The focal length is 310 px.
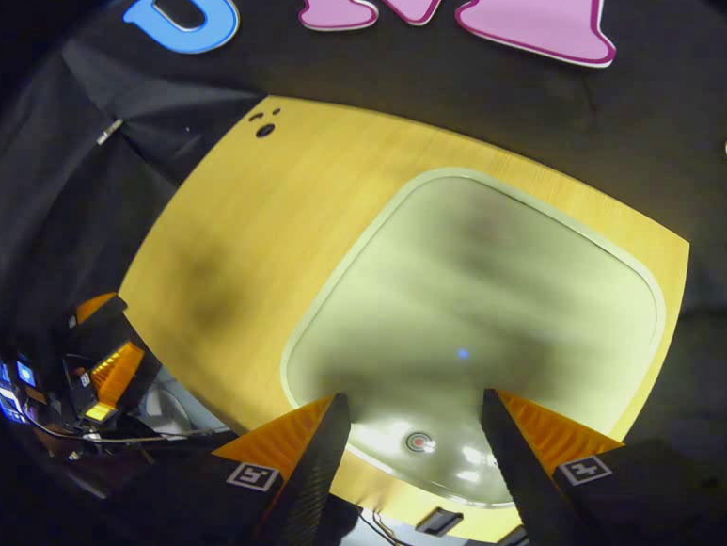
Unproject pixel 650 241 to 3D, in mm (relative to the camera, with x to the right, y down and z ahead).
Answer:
(509, -66, 367)

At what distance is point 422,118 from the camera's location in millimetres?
502

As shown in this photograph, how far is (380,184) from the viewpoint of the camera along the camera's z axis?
1.725ft

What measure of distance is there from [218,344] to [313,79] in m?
0.59

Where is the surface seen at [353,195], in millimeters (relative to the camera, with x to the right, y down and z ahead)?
(-21, -156, 531)

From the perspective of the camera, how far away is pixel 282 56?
15.42 inches

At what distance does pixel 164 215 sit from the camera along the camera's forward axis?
66.3cm

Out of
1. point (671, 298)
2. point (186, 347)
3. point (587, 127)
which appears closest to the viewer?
point (587, 127)

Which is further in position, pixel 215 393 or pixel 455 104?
pixel 215 393

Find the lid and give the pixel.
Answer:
(474,299)

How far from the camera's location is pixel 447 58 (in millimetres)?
267

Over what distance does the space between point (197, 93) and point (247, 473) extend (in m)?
0.99

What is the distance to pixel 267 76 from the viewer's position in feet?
1.69

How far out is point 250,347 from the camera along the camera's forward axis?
0.49 metres

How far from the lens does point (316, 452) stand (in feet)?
0.31

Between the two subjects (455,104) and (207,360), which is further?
(207,360)

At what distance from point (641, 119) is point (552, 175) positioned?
28.4 cm

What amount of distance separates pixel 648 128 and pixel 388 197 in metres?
0.42
